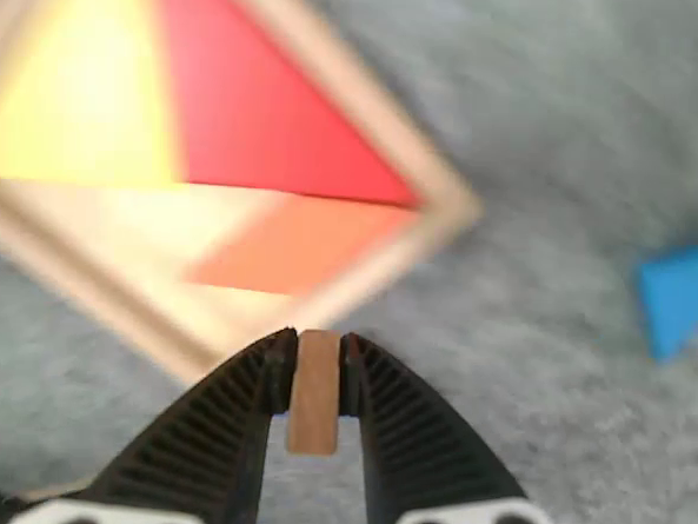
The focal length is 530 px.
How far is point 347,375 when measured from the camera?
115mm

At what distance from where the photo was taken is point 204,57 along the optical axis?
138 mm

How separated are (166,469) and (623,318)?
0.512ft

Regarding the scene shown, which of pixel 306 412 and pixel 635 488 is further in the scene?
pixel 635 488

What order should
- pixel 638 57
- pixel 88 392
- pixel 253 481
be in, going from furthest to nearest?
pixel 88 392 → pixel 638 57 → pixel 253 481

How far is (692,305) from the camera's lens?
0.166 metres

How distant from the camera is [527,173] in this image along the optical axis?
0.157 m

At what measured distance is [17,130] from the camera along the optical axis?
0.151 metres

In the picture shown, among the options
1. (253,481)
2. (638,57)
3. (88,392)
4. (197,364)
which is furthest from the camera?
(88,392)

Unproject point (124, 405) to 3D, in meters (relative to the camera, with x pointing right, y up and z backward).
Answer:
(-0.091, -0.058, -0.215)

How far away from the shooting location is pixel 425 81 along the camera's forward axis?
0.476ft

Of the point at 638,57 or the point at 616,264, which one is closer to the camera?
the point at 638,57

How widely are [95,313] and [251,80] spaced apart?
0.325 ft

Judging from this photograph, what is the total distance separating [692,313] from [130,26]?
184 millimetres

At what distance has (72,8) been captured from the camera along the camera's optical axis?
5.31 inches

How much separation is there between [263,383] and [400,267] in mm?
72

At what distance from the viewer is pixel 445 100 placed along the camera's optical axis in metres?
0.147

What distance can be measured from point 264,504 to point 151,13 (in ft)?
0.664

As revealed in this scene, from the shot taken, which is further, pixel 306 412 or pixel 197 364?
pixel 197 364

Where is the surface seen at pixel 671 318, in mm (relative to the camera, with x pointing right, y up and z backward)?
(102, -18, -169)

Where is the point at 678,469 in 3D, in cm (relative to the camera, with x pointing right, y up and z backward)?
(13.4, -8.4, -21.5)

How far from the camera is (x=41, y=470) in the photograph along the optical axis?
0.238 metres

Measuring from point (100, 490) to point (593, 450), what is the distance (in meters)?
0.194
